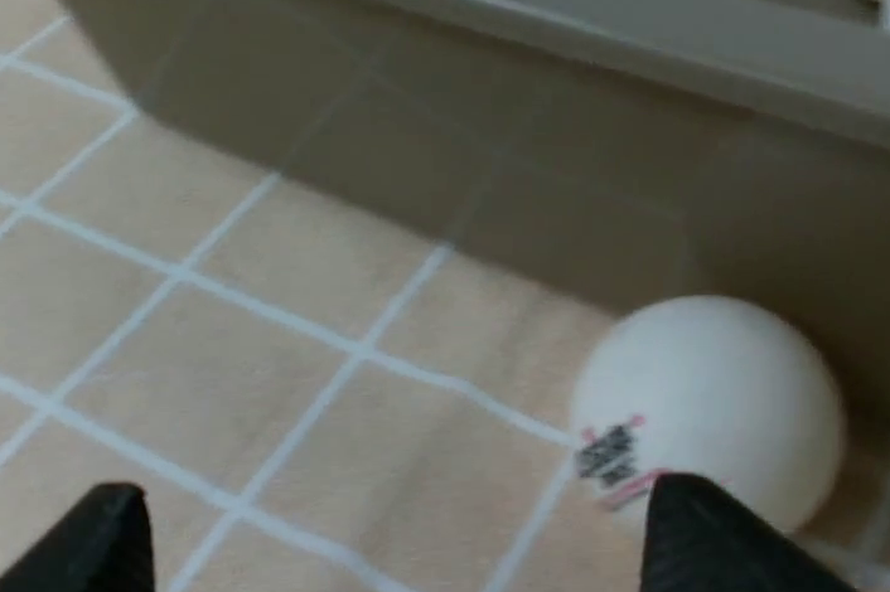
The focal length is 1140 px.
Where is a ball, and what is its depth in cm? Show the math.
Location: (709, 398)
Edge pixels: (571, 417), (843, 413)
Apparent size = √((843 - 571)² + (417 - 413)²) = 272 px
Real size ≈ 3.9 cm
Distance = focal length × real size / apparent size = 1140 × 3.9 / 272 = 16.3 cm
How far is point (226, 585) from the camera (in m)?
0.193
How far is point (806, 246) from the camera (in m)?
0.164
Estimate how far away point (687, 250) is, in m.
0.183
